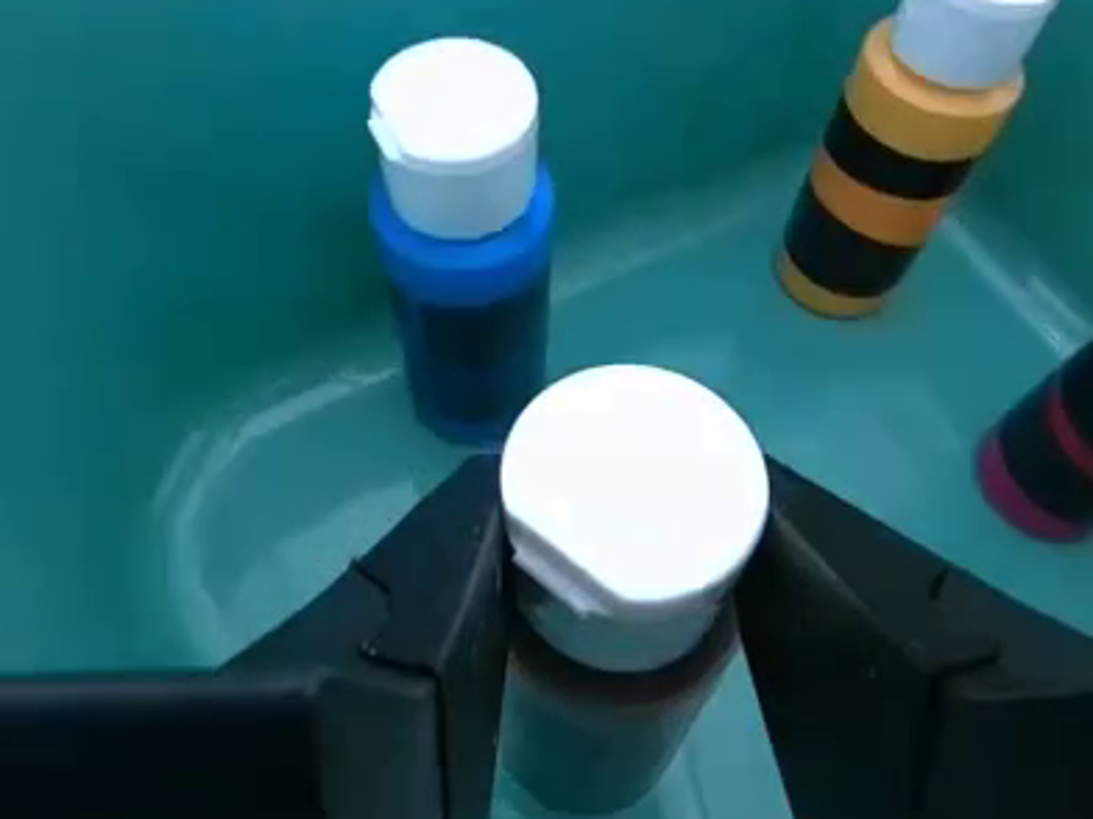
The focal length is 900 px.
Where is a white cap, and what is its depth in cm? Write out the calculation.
Pixel: (631, 461)
Endpoints: (548, 641), (691, 383)
Apparent size = √((691 - 548)² + (641 - 383)²) = 295 px
True size ≈ 3.0 cm
Depth = focal length × true size / apparent size = 900 × 3.0 / 295 = 9.2 cm
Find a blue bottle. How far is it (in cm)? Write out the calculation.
Pixel: (464, 190)
Endpoints: (378, 244), (551, 239)
Apparent size = √((551 - 378)² + (244 - 239)²) = 173 px
True size ≈ 3.0 cm
Depth = focal length × true size / apparent size = 900 × 3.0 / 173 = 15.6 cm
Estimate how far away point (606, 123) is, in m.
0.211
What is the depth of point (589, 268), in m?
0.242
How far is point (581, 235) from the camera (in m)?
0.237
